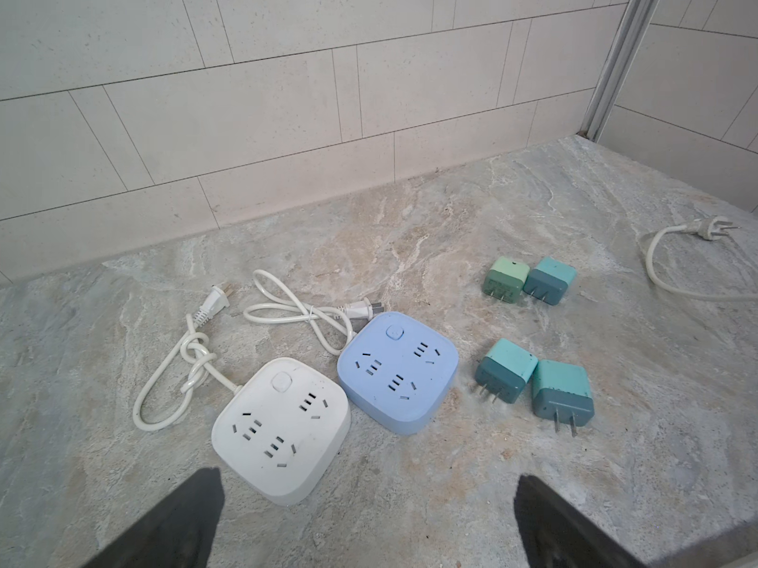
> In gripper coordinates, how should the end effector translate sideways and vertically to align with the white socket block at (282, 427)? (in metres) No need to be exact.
0.07 metres to the left and 0.12 metres down.
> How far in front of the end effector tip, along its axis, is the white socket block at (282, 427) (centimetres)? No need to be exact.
13 centimetres.
